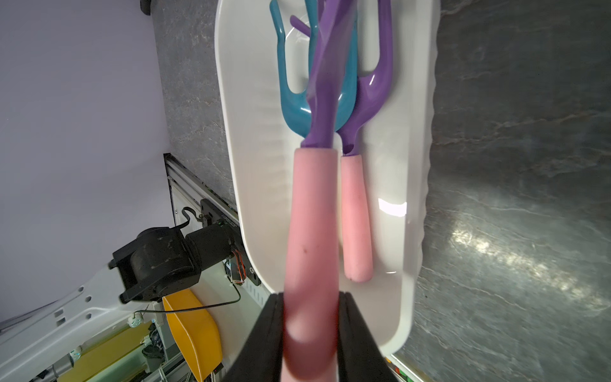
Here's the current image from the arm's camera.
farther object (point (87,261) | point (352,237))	point (87,261)
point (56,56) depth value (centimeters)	36.8
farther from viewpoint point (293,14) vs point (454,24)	point (293,14)
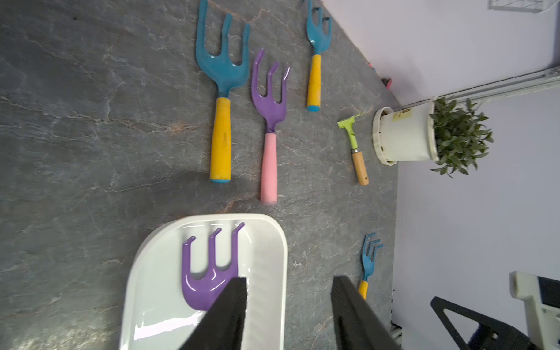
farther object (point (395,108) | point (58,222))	point (395,108)
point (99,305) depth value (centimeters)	19.9
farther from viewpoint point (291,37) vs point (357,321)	point (291,37)
